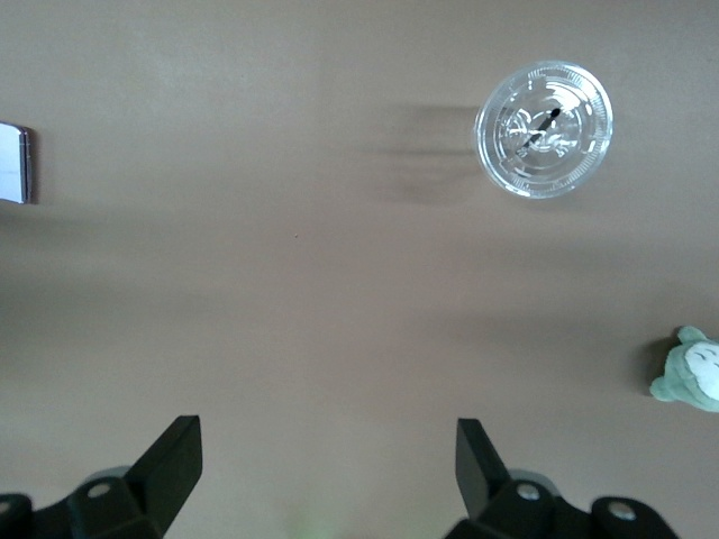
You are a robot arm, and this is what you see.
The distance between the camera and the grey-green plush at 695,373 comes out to 18.0 inches.
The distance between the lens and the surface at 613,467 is 22.2 inches.
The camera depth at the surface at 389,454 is 22.8 inches.
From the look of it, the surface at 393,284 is 20.1 inches from the camera.
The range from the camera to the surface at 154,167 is 19.3 inches.
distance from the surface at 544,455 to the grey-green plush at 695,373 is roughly 8.1 inches
